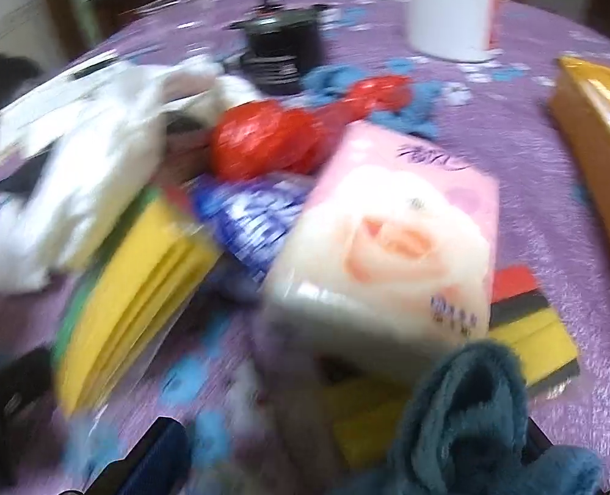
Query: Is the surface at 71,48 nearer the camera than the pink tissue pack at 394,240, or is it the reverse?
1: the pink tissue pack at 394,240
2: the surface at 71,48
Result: 1
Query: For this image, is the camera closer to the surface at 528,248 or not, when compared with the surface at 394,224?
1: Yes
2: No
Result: 2
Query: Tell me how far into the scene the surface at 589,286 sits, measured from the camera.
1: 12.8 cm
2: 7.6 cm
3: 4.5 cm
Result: 1
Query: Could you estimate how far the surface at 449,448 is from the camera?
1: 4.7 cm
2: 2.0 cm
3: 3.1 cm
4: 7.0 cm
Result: 4
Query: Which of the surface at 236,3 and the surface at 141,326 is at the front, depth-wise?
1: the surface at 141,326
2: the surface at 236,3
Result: 1
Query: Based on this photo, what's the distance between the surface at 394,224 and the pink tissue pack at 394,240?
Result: 0.6 cm
